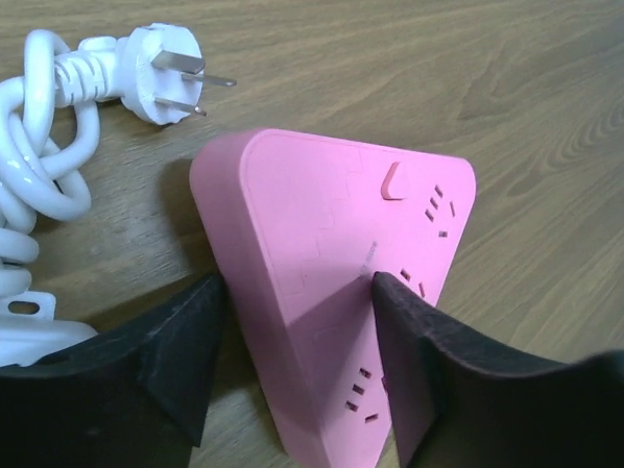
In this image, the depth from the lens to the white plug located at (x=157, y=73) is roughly 13 centimeters.
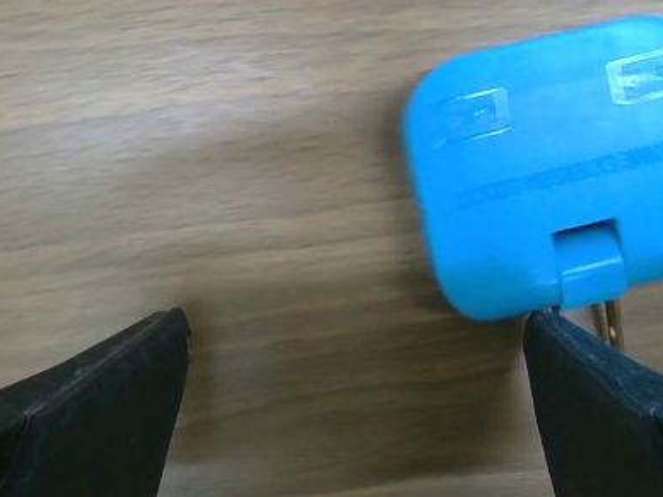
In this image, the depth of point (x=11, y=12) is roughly 15 centimeters.
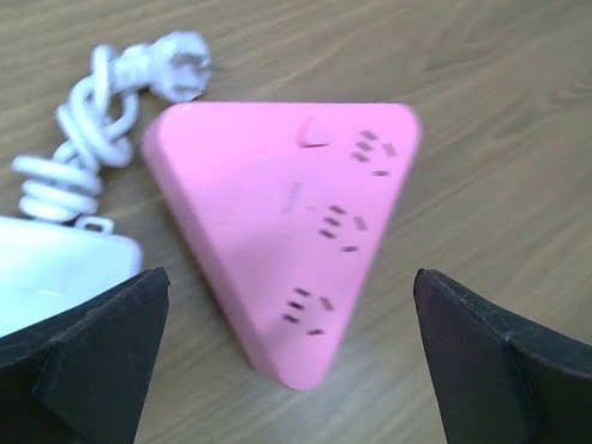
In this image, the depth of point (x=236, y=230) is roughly 19 centimeters.
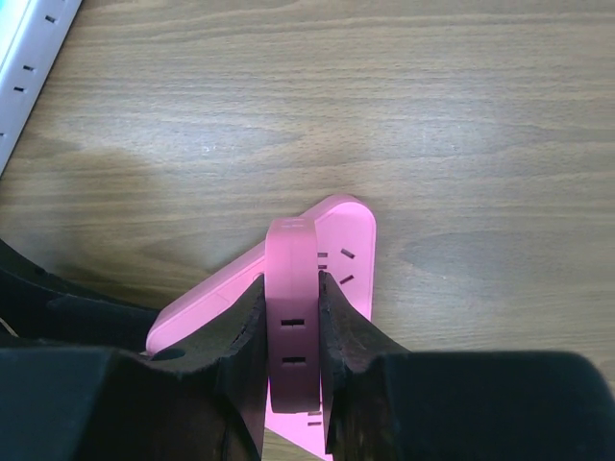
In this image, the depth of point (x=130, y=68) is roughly 21 centimeters.
